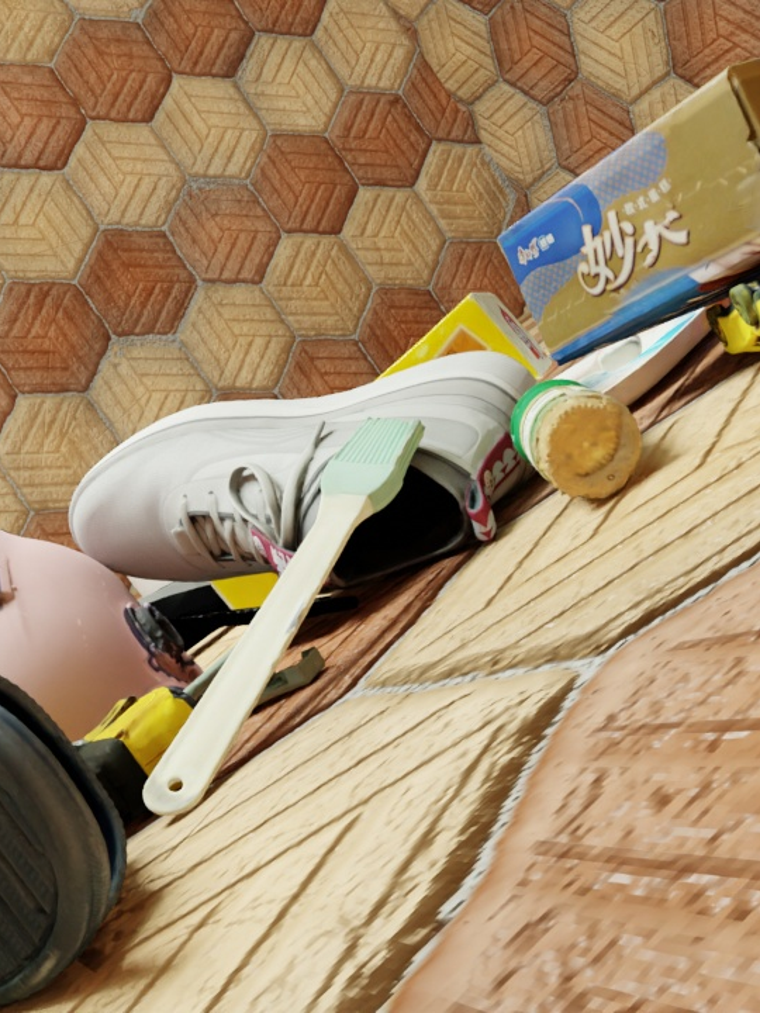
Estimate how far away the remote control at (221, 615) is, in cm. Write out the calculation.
Edges: (150, 603), (356, 608)
Real span parallel to the image plane ≈ 10.4 cm
Span in the image = √((356 - 150)² + (608 - 603)²) = 206 px
Focal length ≈ 1290 px
Distance = focal length · real span / span in the image = 1290 · 10.4 / 206 = 65.1 cm
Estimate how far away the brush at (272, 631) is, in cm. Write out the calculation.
Edges: (402, 418), (149, 811)
Real span parallel to the image plane ≈ 18.3 cm
Span in the image = √((402 - 149)² + (811 - 418)²) = 467 px
Distance = focal length · real span / span in the image = 1290 · 18.3 / 467 = 50.6 cm
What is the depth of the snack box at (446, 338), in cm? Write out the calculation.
Edges: (212, 585), (528, 331)
Real span parallel to the image plane ≈ 24.5 cm
Span in the image = √((528 - 212)² + (585 - 331)²) = 405 px
Distance = focal length · real span / span in the image = 1290 · 24.5 / 405 = 78.0 cm
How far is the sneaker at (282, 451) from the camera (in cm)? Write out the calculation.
Edges: (72, 536), (513, 447)
Real span parallel to the image plane ≈ 22.1 cm
Span in the image = √((513 - 72)² + (536 - 447)²) = 450 px
Distance = focal length · real span / span in the image = 1290 · 22.1 / 450 = 63.4 cm
